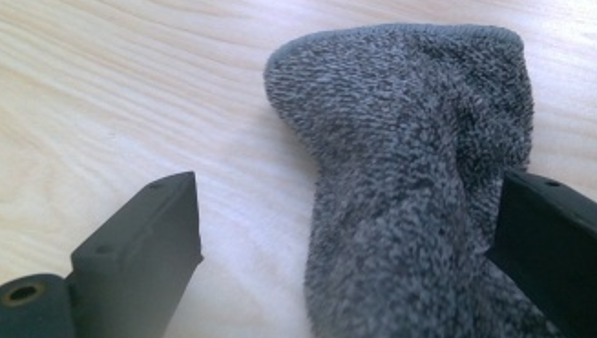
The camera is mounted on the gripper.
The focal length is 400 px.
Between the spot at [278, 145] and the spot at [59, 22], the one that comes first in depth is the spot at [278, 145].
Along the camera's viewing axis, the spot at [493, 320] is 3.8 inches out.
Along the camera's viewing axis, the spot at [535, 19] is 8.0 inches out.
